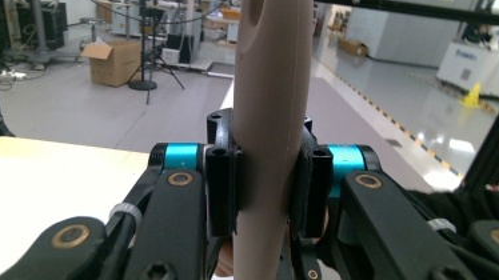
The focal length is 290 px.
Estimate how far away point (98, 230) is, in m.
0.06
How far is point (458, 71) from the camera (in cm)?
376.6
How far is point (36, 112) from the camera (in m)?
2.11
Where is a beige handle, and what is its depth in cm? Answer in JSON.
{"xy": [274, 32], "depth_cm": 7.1}
